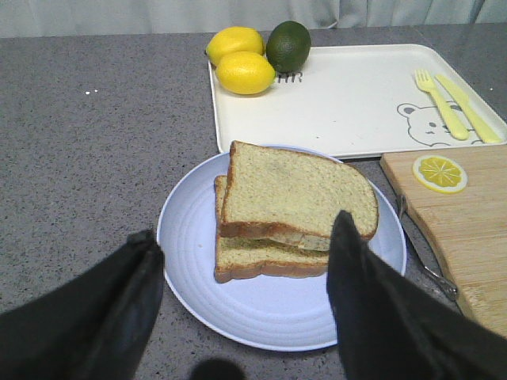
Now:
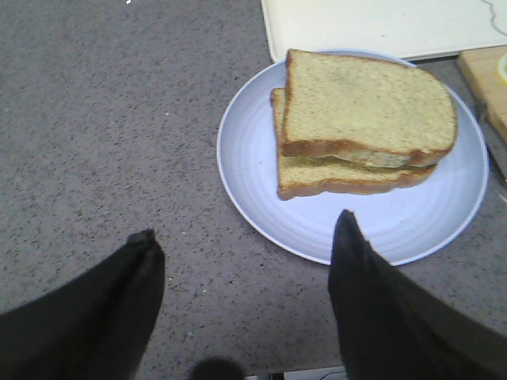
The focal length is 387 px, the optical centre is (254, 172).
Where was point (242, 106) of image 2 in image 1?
[186, 190]
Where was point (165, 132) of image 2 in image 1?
[106, 214]
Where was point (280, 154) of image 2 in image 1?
[218, 236]
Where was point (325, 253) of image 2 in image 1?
[258, 337]
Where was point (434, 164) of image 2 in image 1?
hidden
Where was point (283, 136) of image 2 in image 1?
[222, 218]
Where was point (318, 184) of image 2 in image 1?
[254, 266]
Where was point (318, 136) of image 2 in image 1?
[254, 218]
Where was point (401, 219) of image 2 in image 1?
hidden
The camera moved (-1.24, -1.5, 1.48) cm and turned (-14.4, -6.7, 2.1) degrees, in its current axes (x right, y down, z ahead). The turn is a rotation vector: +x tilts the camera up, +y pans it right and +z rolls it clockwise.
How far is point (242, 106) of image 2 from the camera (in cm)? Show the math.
Same point in image 1: (186, 190)
Lens distortion: small
Without the rotation = (186, 190) rotated by (14.4, 6.7, -2.1) degrees = (230, 94)
Disparity in x = 230 − 242 = -12 px
Pixels from centre = 230 − 254 = -24 px
Depth = (focal length × move right − pixels from centre × move ahead) ÷ disparity = (387 × (-1.24) − (-24) × 1.48) ÷ (-12) = (-479.88 − (-35.52)) ÷ (-12) = -444.36 ÷ (-12) = 37.0 cm
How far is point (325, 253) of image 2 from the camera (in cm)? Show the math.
Same point in image 1: (258, 337)
Lens distortion: small
Without the rotation = (258, 337) rotated by (14.4, 6.7, -2.1) degrees = (306, 231)
Disparity in y = 231 − 253 = -22 px
Pixels from centre = 231 − 172 = 59 px
Depth = (focal length × move down − pixels from centre × move ahead) ÷ disparity = (387 × (-1.5) − 59 × 1.48) ÷ (-22) = (-580.5 − 87.32) ÷ (-22) = -667.82 ÷ (-22) = 30.4 cm
